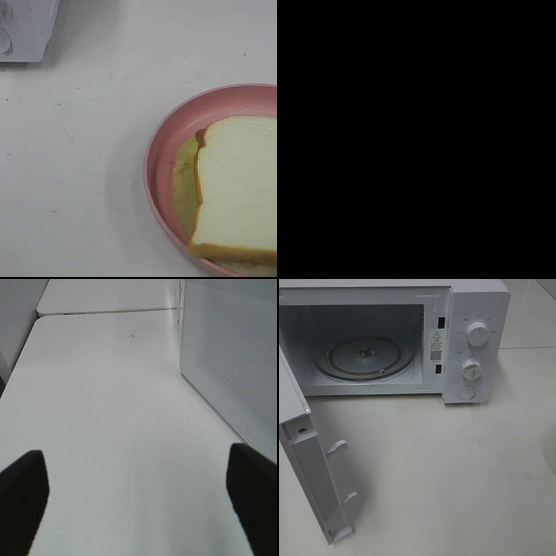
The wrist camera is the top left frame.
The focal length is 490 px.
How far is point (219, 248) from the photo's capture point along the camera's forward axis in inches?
13.37

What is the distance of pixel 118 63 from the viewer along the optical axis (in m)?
0.546

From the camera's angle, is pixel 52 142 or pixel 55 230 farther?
pixel 52 142

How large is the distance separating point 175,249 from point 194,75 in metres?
0.214

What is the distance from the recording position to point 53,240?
0.392 meters

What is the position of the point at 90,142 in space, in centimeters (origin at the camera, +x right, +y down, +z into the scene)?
(-4.6, 0.3, 46.6)

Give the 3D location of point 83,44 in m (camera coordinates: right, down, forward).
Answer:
(-0.064, -0.109, 0.570)

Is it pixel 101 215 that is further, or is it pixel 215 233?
pixel 101 215

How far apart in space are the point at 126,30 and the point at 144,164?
23.8 cm

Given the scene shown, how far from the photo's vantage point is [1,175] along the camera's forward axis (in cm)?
44.1

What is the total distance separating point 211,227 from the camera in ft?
1.134

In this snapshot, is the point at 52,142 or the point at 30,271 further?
the point at 52,142

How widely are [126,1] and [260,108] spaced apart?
0.832ft

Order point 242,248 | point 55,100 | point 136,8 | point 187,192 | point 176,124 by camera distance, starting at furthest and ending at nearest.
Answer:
point 136,8, point 55,100, point 176,124, point 187,192, point 242,248

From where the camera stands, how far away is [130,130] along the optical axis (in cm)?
47.4

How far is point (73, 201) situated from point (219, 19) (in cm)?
30.7

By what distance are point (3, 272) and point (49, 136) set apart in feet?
0.477

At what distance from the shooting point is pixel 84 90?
51.7 cm

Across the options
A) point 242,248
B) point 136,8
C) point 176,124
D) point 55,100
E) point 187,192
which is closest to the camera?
point 242,248

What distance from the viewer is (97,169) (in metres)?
0.442

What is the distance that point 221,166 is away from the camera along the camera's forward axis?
38.0 centimetres

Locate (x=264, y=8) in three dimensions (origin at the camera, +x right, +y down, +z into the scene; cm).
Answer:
(15.6, -16.1, 61.2)

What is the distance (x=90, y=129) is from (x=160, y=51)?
14.1cm
